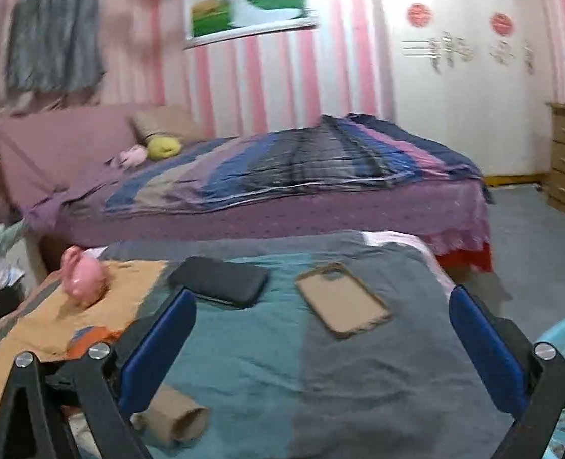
- sensor-to-spot at pixel (x=241, y=276) distance: 44 centimeters
- farther from lens, the spot at pixel (x=112, y=410) or the spot at pixel (x=525, y=73): The spot at pixel (x=525, y=73)
- the spot at pixel (x=235, y=381) observed depth: 28 centimeters
- further back: the spot at pixel (x=401, y=72) or the spot at pixel (x=387, y=95): The spot at pixel (x=387, y=95)
- the spot at pixel (x=401, y=72)–the spot at pixel (x=241, y=276) distance: 209 centimeters
- the spot at pixel (x=451, y=41) range from camera: 174 centimeters
